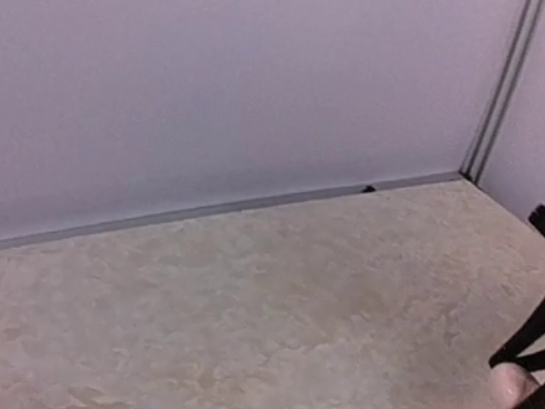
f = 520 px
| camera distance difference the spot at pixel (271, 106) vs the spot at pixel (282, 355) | 7 inches |
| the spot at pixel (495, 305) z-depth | 22 inches |
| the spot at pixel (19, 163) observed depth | 19 inches |
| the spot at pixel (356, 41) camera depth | 25 inches |
